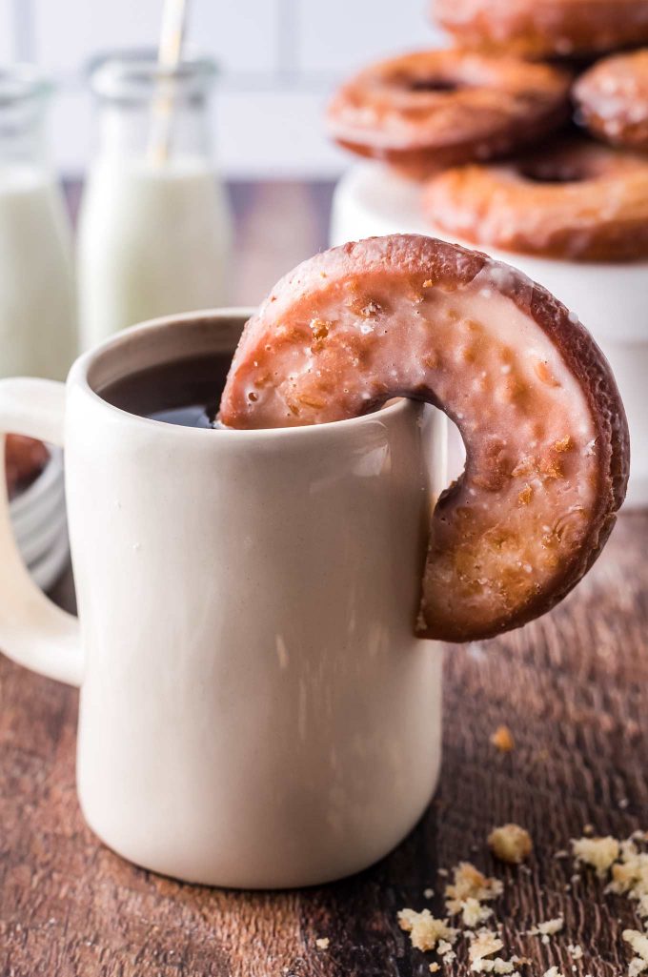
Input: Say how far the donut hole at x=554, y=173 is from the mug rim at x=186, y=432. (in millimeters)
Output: 341 mm
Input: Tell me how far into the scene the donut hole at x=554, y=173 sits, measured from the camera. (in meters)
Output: 0.725 m
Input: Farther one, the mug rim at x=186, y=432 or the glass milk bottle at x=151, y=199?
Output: The glass milk bottle
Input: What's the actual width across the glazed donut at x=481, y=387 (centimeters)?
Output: 9.2 cm
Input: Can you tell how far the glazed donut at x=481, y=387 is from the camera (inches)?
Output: 16.7 in
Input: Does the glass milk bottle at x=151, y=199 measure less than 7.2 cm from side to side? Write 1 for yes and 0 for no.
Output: 1
